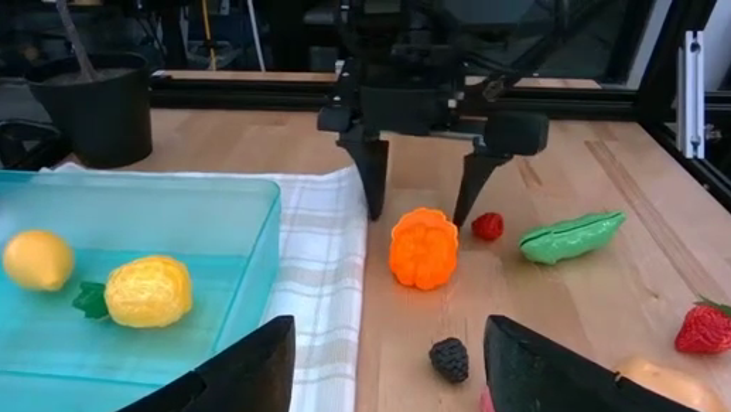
Q: Which is the farther of the blackberry at (448, 354) and the yellow lemon at (37, 259) from the gripper's fingertips?
A: the yellow lemon
Q: Imagine sliding the green leaf at (89, 303) to where the blackberry at (448, 354) is: how far left/right, up/down and forward/back does it go, by the camera's axes? Round it.
A: 0.23 m right / 0.03 m down / 0.03 m back
